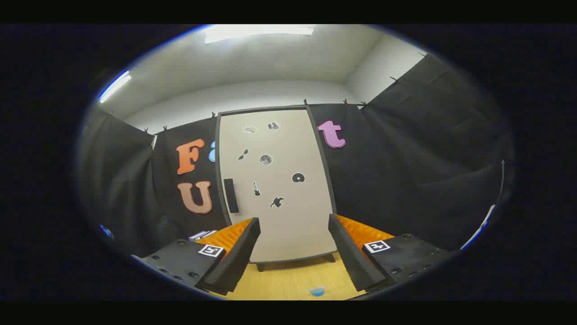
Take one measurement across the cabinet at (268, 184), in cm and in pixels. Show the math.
Actual size ≈ 37.5 cm
Edge pixels: (222, 191), (328, 177)
Apparent size = sqrt((328 - 222)^2 + (191 - 177)^2) = 107 px
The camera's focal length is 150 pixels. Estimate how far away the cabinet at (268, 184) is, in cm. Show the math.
Distance = focal length * actual size / apparent size = 150 * 37.5 / 107 = 52.6 cm
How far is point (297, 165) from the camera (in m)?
0.53
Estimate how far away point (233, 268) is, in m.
0.07
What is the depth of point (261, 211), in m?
0.47
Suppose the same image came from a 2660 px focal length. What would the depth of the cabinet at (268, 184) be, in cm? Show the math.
Distance = focal length * actual size / apparent size = 2660 * 37.5 / 107 = 932.2 cm
